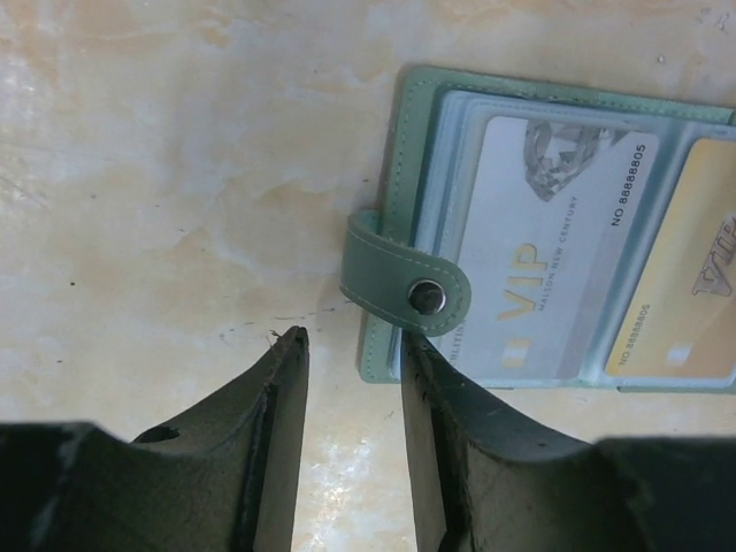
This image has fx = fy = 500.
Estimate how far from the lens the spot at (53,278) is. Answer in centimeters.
Close to 14.7 cm.
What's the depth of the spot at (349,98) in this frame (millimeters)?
Estimated at 140 mm.
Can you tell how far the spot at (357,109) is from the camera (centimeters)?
14.1 cm.
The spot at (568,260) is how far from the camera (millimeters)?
159 mm or so.
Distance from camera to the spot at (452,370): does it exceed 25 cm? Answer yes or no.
no
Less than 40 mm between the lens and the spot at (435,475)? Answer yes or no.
no
